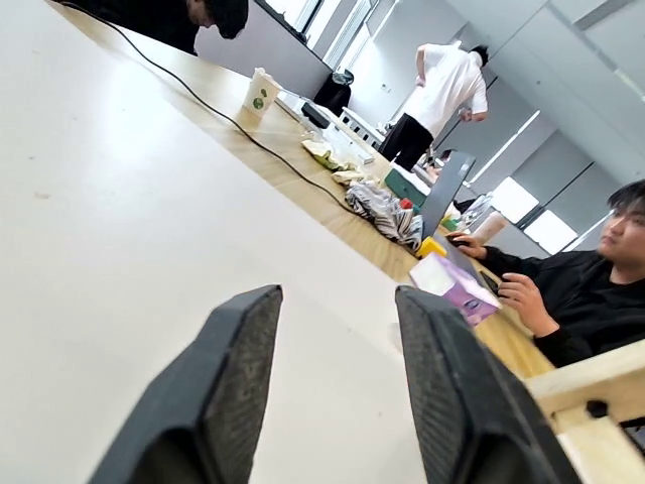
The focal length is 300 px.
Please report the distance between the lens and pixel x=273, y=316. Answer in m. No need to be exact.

Approximately 0.09m

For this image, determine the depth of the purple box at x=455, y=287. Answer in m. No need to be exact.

Approximately 0.50m

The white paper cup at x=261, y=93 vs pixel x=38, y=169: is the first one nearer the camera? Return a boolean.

False

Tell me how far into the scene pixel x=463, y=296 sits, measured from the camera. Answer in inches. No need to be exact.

Approximately 20in

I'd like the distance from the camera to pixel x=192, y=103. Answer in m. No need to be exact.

Approximately 0.56m

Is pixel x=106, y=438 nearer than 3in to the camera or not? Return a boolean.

False

